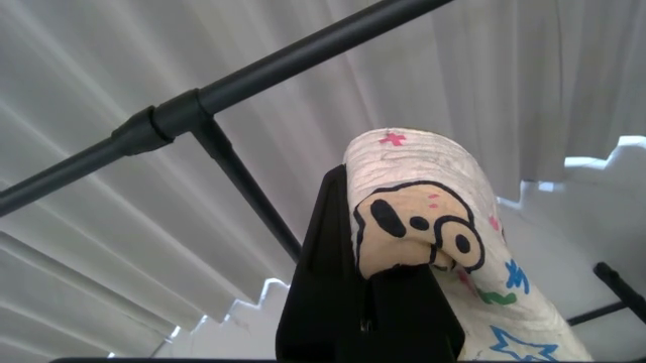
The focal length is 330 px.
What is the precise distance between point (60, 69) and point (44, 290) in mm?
885

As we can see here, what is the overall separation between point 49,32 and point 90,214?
53.9 centimetres

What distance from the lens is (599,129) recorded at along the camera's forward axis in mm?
1203

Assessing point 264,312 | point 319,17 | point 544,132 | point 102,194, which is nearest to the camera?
point 319,17

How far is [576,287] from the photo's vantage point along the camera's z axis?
105.6cm

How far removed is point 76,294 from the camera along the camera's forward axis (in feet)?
4.042

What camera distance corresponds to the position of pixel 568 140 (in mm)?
1196

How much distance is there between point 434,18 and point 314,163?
21.49 inches

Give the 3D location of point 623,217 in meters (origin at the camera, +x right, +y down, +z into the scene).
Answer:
(1.066, 0.120, 1.144)

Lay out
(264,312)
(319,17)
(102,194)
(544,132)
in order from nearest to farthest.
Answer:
1. (319,17)
2. (102,194)
3. (544,132)
4. (264,312)

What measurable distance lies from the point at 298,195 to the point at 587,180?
113.3cm

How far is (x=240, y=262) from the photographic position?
1.359 metres

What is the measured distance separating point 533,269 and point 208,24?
126.8 cm

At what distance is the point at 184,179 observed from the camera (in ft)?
3.378

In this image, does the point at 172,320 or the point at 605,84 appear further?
the point at 172,320

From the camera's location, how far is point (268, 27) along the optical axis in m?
0.792

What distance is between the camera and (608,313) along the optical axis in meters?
0.976

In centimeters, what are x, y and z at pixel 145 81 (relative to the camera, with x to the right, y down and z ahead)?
(-43.1, -25.2, 80.3)

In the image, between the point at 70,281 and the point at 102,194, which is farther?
the point at 70,281

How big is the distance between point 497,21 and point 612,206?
839 millimetres

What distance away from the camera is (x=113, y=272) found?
46.63 inches

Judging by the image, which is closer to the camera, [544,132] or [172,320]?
[544,132]

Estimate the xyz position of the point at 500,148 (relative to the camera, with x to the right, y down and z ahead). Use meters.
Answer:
(0.651, -0.125, 1.185)
